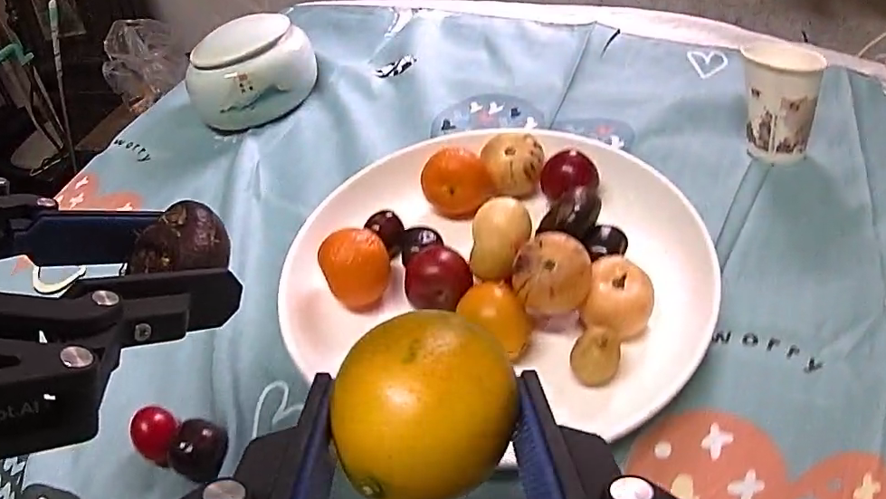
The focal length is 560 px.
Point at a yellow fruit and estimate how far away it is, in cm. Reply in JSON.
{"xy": [424, 393], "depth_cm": 9.5}
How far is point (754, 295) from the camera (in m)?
0.295
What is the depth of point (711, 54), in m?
0.483
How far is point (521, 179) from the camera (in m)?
0.366
